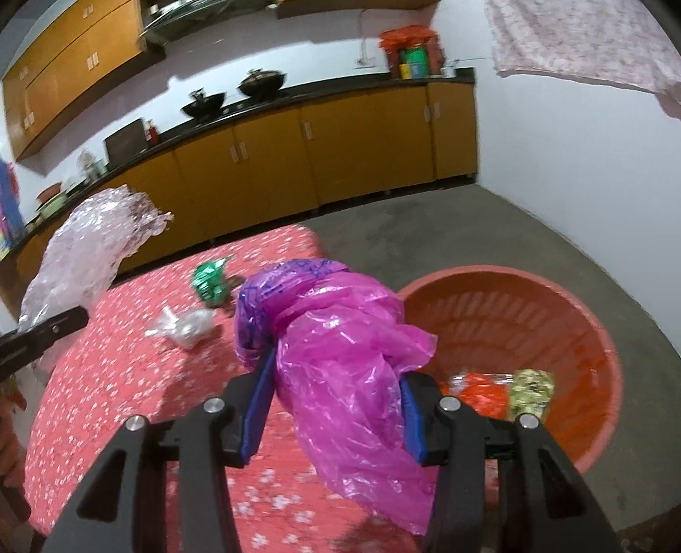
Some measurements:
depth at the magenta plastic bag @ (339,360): 94 mm
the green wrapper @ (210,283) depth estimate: 321 mm
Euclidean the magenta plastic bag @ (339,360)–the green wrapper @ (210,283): 280 mm
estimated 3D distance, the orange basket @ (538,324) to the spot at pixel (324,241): 1247 mm
